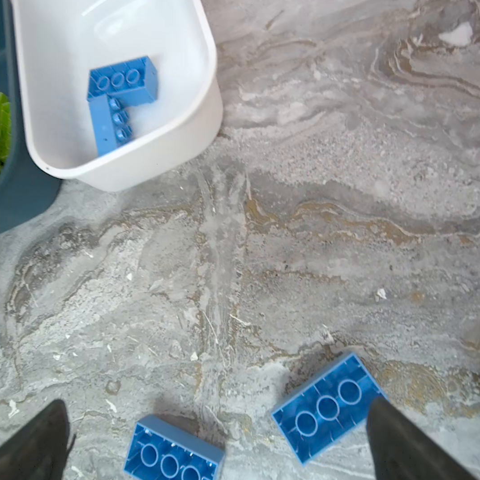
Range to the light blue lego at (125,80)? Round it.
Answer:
28 cm
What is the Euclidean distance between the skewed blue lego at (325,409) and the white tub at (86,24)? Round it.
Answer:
42 cm
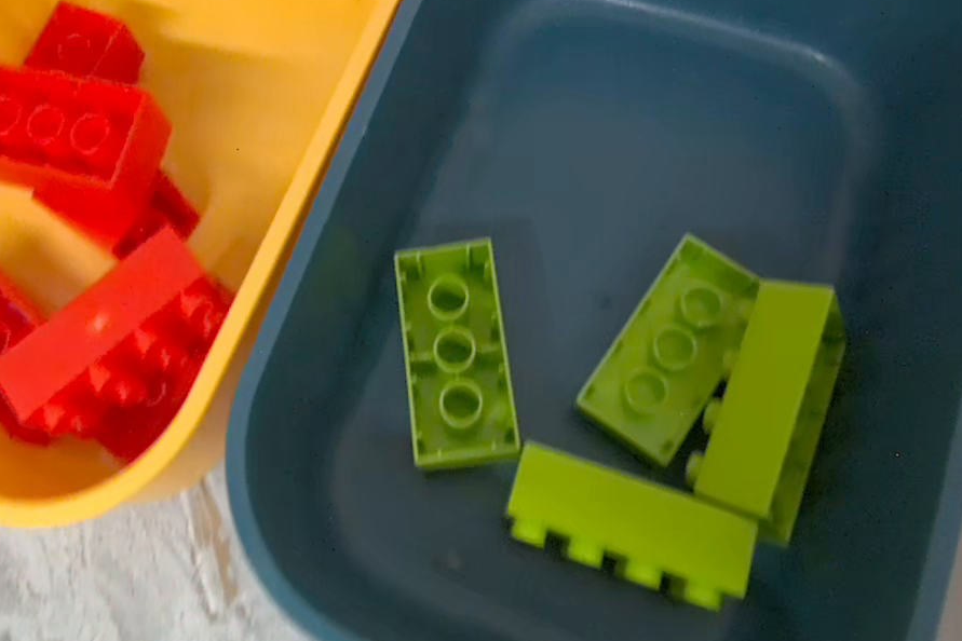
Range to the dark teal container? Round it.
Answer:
27 cm
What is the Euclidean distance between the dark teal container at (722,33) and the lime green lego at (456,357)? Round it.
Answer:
16 cm
